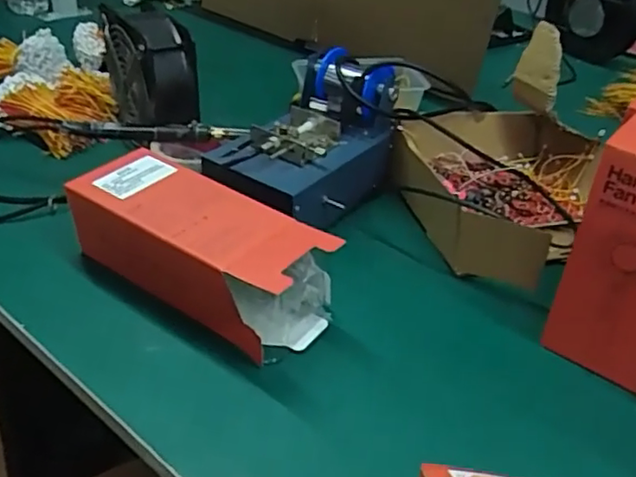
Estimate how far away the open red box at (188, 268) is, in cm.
51.0
